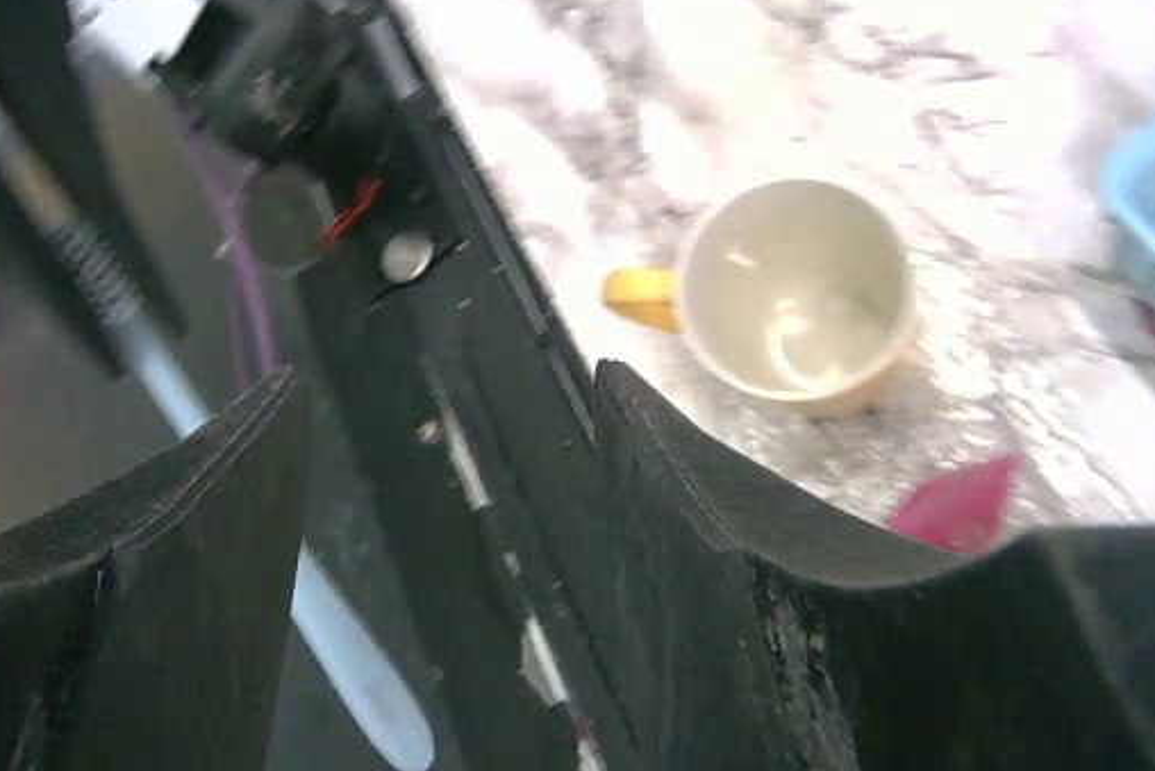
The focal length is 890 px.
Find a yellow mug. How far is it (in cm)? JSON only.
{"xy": [785, 294], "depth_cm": 39.7}
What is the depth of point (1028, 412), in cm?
35.1
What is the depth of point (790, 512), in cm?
8.3
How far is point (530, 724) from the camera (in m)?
0.41
